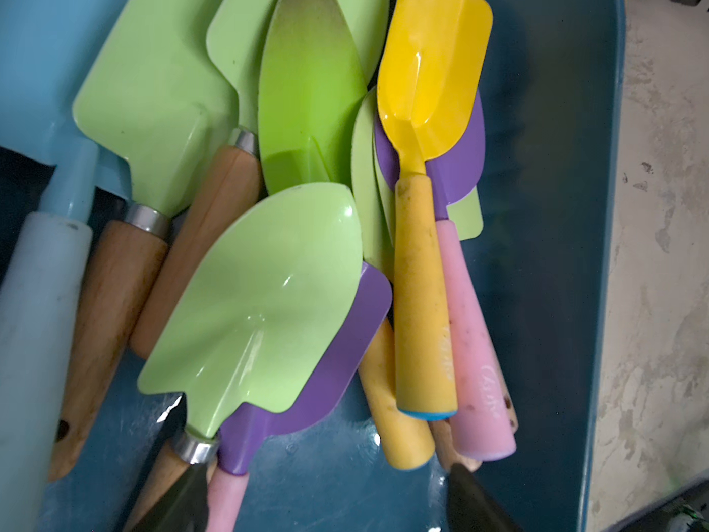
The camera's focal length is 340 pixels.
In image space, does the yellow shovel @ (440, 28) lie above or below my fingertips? above
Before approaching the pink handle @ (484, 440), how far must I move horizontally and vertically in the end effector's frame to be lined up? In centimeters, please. right by 6.3 centimeters and down by 3.8 centimeters
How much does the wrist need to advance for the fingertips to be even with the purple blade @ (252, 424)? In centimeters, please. approximately 4.2 centimeters
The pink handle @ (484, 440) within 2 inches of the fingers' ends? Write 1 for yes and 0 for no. 0
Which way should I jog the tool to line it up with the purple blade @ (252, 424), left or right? left
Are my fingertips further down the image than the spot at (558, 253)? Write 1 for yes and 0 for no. 1
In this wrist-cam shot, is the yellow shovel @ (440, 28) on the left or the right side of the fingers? right
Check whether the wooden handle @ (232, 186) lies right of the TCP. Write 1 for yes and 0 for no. 0
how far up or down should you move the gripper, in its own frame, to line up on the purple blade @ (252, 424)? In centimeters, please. down by 4.2 centimeters
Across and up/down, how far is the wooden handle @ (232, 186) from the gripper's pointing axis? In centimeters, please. left by 3.8 centimeters and up by 5.4 centimeters
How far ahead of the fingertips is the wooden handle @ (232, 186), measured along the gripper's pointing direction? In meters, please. approximately 0.063 meters
